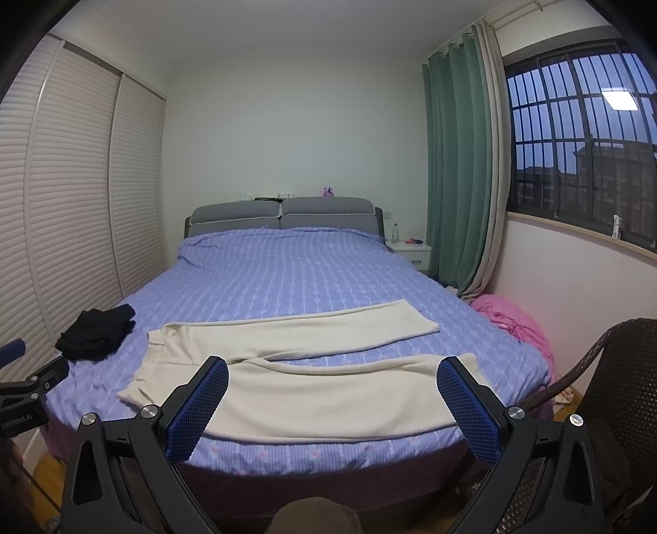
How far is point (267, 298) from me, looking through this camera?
Approximately 3 feet.
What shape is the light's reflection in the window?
four-sided, roughly rectangular
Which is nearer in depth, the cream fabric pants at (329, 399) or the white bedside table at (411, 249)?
The cream fabric pants.
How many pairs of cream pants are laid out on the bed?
one pair
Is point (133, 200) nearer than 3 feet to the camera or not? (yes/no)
No.
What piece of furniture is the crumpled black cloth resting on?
the bed
